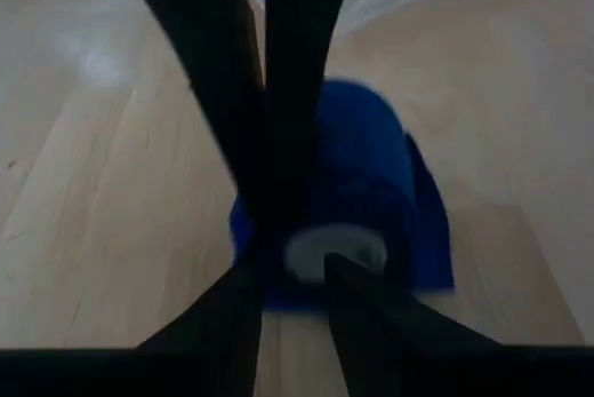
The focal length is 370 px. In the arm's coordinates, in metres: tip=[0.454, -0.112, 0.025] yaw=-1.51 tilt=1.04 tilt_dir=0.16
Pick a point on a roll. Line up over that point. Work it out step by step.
Roll: pixel (370, 175)
Going straight down, the gripper lands at: (292, 267)
Gap right in the image ~ 0.021 m
Gap up in the image ~ 0.006 m
Image right, in the arm's axes = (cos(yaw), sin(yaw)) = (cos(-1.51), sin(-1.51)) = (0.061, -0.998)
Image up, in the arm's axes = (-sin(yaw), cos(yaw)) = (0.998, 0.061)
Move = gap right * image right + gap up * image up = 0.021 * (0.061, -0.998) + 0.006 * (0.998, 0.061) = (0.007, -0.021) m
New position = tip + move = (0.454, -0.112) + (0.007, -0.021) = (0.461, -0.133) m
Distance to move = sqrt(0.007**2 + (-0.021)**2) = 0.022 m
Lined up to begin with (within 0.02 m)? 0.022 >= 0.02, so no
